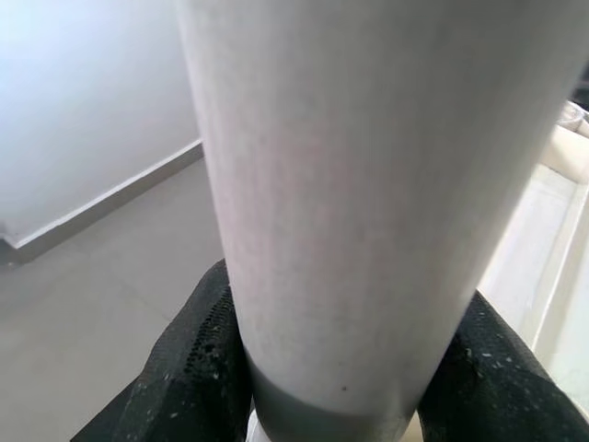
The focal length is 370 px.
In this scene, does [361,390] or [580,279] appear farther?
[580,279]

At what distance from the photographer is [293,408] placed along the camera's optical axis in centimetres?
6.3

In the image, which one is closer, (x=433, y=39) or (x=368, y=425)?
(x=433, y=39)

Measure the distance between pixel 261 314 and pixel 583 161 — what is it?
0.30 meters

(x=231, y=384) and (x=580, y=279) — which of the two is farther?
(x=580, y=279)

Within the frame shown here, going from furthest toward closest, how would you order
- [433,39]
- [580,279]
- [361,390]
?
[580,279], [361,390], [433,39]

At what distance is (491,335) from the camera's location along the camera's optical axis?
0.203 feet

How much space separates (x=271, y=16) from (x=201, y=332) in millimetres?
49

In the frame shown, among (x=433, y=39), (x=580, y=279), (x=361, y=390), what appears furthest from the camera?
(x=580, y=279)

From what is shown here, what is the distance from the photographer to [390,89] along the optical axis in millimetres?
38

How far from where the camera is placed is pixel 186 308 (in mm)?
69

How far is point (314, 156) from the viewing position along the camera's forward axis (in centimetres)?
4.3

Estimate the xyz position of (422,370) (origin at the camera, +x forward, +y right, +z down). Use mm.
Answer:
(60, 21, 25)

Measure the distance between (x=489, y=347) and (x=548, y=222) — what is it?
243mm

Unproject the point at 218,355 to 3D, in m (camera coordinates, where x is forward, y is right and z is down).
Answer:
(0.061, -0.012, 0.023)

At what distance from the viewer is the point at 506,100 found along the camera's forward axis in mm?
40

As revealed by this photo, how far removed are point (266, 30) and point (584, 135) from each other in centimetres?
32.5

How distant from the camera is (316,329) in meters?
0.05

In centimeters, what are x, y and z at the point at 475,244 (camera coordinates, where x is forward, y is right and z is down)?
(5.2, 2.5, 0.4)

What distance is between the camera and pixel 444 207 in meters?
0.05

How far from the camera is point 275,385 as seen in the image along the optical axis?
0.06 m

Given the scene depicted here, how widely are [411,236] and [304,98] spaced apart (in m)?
0.02
